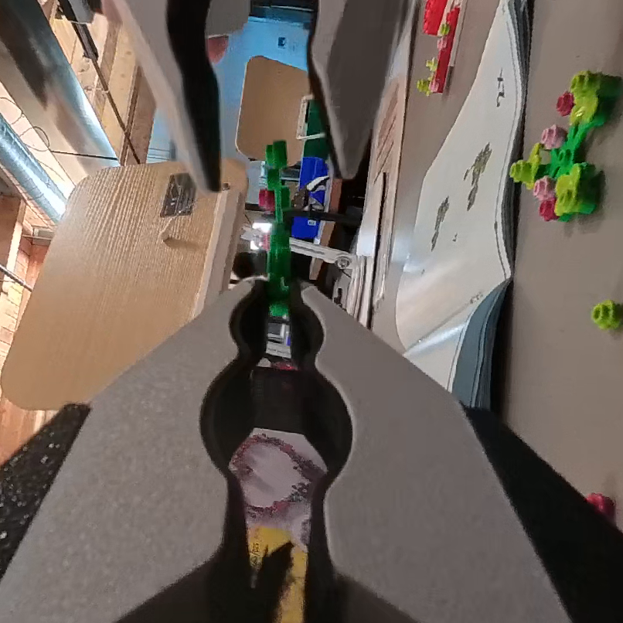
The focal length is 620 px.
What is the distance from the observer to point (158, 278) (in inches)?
26.55

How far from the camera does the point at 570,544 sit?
75mm

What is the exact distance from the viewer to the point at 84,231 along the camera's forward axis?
0.741 metres

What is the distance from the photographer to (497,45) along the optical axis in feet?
0.976

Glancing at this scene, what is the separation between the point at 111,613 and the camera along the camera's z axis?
0.206 ft

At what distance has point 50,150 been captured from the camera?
15.909 feet

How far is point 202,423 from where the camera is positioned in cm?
9.0

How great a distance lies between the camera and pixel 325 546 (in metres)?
0.072

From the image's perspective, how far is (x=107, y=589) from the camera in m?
0.065
